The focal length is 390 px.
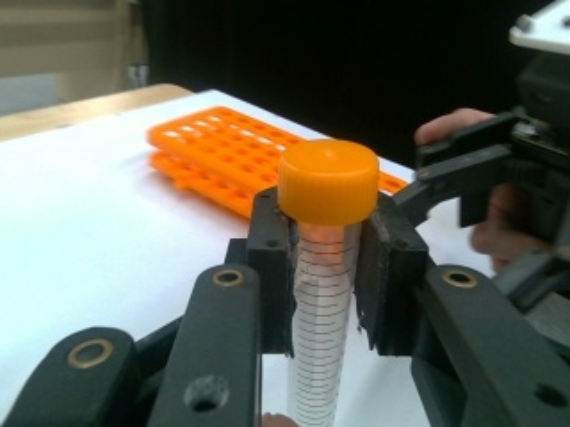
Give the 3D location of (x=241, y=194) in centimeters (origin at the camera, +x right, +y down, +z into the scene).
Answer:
(-4.1, -1.7, 35.9)

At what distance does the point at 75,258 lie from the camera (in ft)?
0.922

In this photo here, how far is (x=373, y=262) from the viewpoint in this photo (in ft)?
0.287

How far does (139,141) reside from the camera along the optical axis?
446 mm

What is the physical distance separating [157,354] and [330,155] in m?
0.060

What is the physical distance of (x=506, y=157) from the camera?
20.3cm

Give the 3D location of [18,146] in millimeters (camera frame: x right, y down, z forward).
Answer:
(-271, -68, 387)

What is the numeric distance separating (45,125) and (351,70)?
34.24 inches

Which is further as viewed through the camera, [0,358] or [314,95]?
[314,95]

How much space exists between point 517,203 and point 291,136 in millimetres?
239

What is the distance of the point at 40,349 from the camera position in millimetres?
219

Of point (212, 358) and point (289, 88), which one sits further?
point (289, 88)

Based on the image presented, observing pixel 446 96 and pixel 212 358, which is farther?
pixel 446 96

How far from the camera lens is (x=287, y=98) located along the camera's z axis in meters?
1.288

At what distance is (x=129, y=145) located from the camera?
434 mm

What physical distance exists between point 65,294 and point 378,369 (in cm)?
21.4

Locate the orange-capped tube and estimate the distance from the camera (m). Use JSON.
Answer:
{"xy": [325, 267], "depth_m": 0.098}

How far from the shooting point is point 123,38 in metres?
1.687
